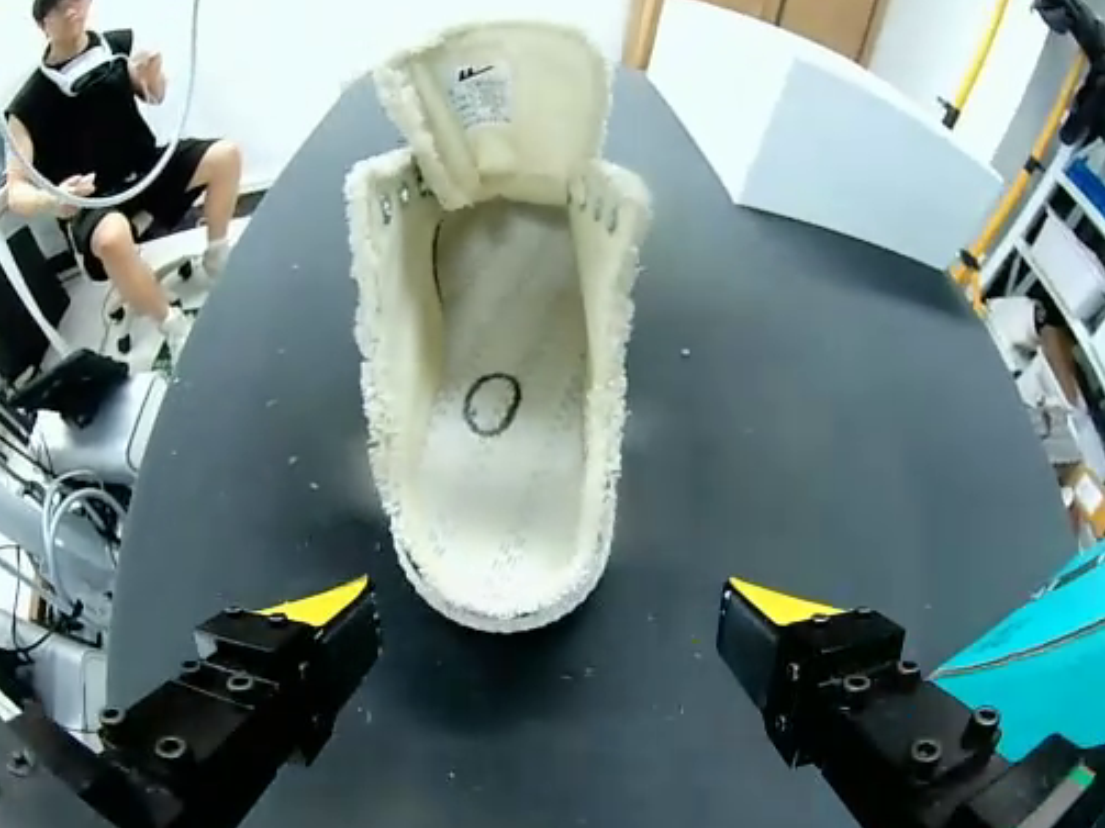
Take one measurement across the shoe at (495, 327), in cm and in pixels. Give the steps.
True size ≈ 8.0 cm
Opposite edges: (356, 327), (629, 327)
Apparent size = 629 − 356 = 273 px
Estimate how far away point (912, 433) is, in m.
0.225
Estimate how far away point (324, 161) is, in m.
0.310
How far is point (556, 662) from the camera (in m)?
0.149
